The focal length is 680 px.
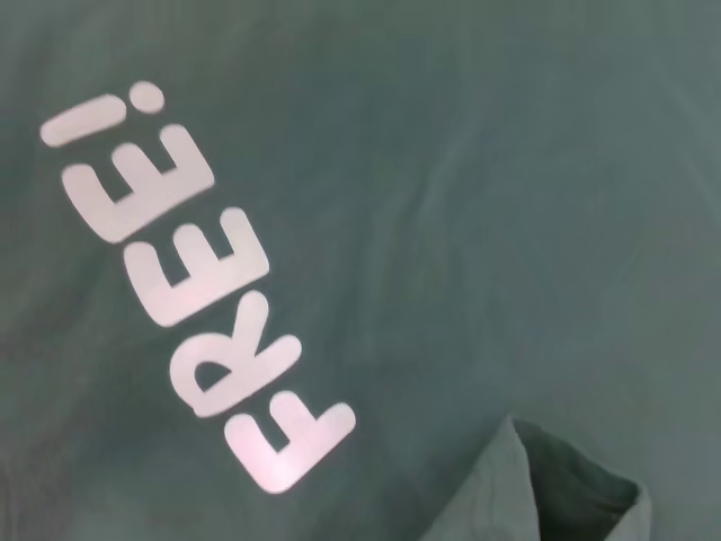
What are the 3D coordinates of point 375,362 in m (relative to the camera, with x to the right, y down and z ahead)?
(0.004, 0.039, 0.296)

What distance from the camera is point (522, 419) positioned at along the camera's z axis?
30.7 cm

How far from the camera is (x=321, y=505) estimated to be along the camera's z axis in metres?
0.276

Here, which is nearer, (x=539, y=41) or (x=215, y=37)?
(x=215, y=37)

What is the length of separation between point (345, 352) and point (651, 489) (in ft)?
0.509

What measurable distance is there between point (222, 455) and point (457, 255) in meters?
0.137

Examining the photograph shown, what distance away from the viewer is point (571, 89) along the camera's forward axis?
0.359 metres

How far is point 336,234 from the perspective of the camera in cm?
30.6

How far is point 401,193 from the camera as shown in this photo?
31.9 centimetres

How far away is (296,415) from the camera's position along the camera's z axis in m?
0.282

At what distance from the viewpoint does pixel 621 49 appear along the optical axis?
0.374 meters

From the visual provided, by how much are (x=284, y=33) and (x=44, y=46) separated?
10.4 cm

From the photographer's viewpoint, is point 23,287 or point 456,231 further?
point 456,231

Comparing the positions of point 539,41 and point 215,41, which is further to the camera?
point 539,41

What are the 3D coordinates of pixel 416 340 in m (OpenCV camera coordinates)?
(0.022, 0.030, 0.303)

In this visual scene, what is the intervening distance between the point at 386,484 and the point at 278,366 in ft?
0.217

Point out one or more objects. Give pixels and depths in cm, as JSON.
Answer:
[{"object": "letters", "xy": [193, 287], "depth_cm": 28.4}]

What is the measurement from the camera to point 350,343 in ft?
0.969
